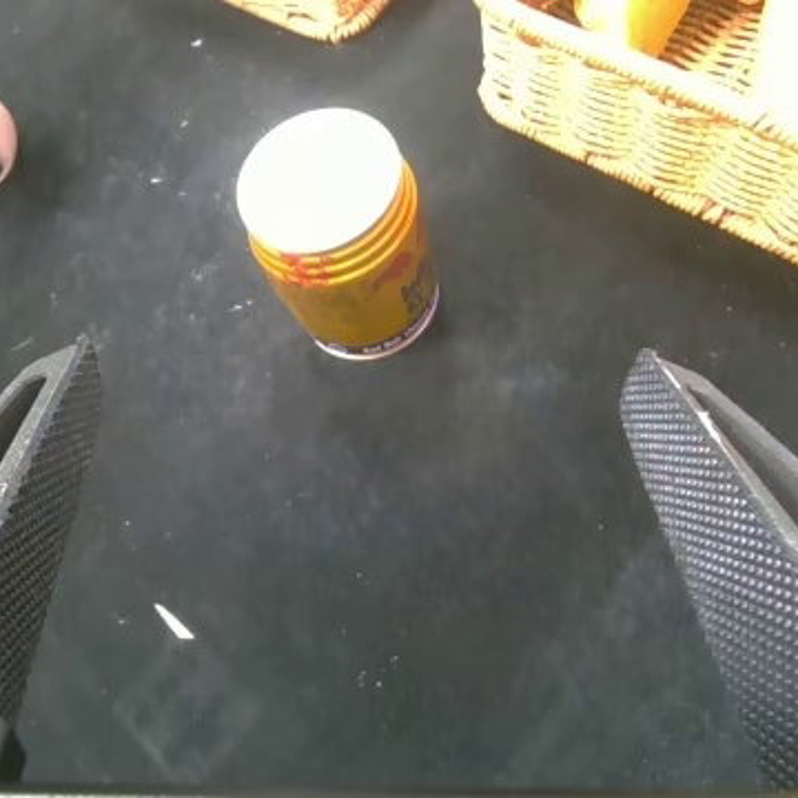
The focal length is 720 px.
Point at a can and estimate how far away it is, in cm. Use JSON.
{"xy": [329, 191], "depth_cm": 25.0}
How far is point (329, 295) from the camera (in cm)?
26.9
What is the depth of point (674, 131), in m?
0.272
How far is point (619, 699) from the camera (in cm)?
25.3
